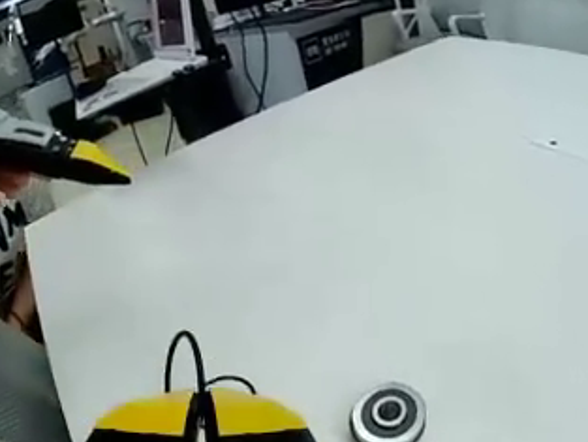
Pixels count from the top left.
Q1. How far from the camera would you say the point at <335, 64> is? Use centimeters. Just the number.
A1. 218.9

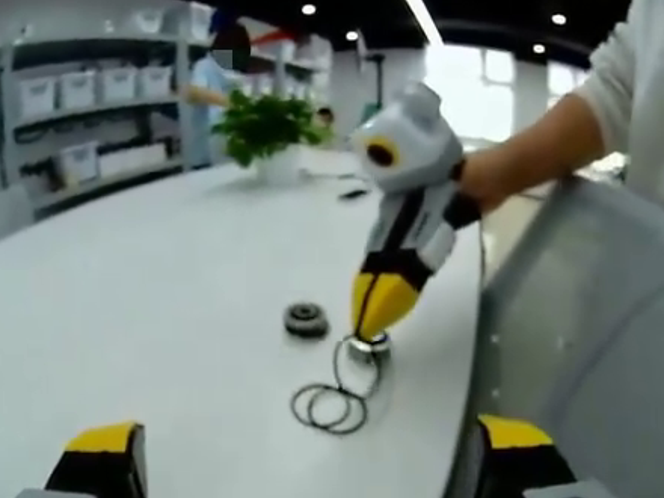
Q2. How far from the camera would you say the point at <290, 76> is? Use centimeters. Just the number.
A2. 377.1

